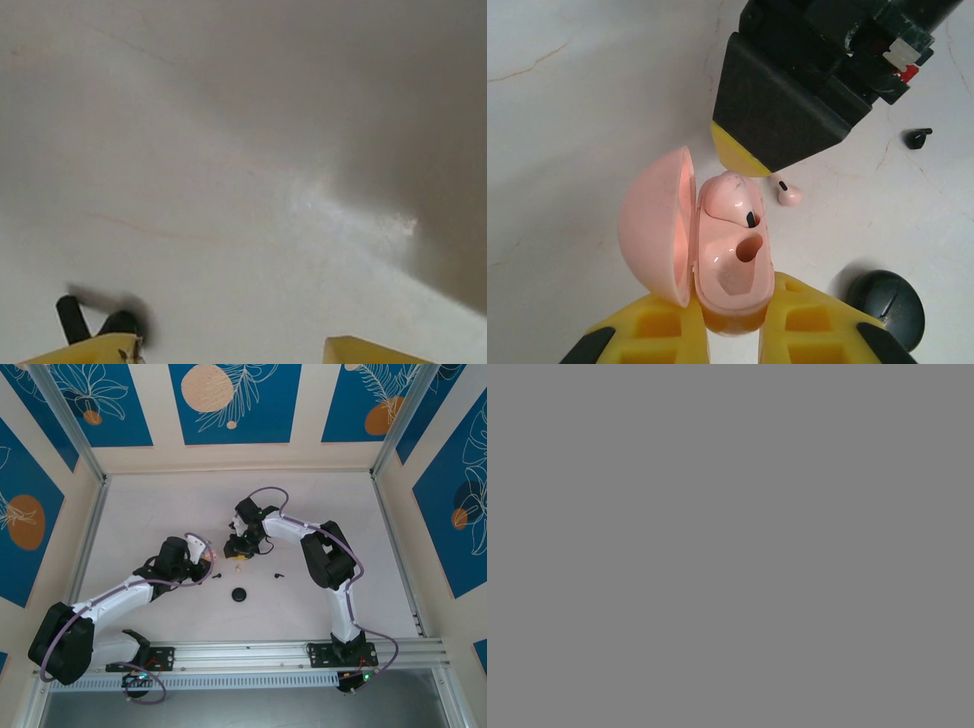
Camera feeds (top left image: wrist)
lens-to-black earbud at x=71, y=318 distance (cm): 16
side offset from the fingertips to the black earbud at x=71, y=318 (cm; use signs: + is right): -4
